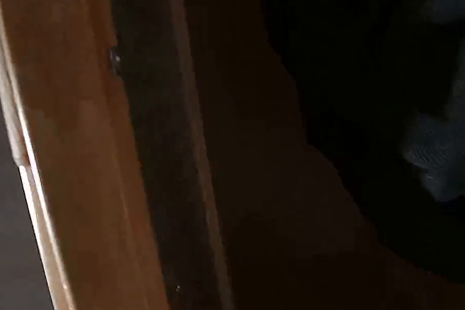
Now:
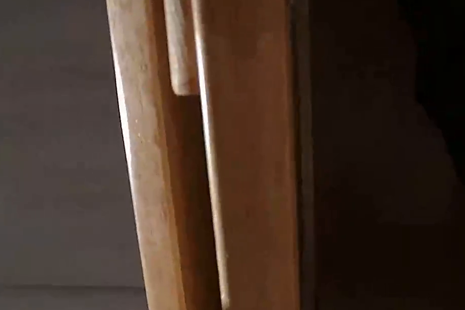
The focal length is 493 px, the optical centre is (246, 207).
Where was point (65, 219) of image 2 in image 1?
[3, 290]
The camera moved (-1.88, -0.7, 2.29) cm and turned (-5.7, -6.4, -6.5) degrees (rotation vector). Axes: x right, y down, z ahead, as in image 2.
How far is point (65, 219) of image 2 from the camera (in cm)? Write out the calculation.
In image 1: (3, 290)
Lens distortion: too large to triangulate
Estimated depth ≈ 105.2 cm
